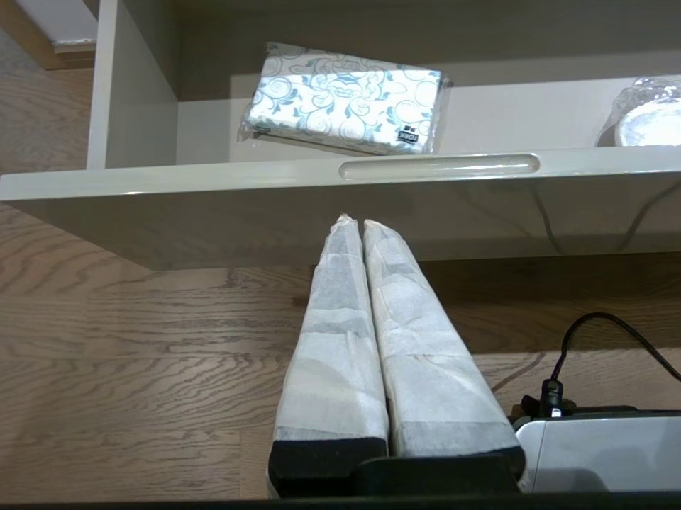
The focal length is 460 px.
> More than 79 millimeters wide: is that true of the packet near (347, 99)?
yes
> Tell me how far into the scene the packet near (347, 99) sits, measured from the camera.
Maybe 49.2 centimeters.
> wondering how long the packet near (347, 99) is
Best guess, 19.8 centimeters.
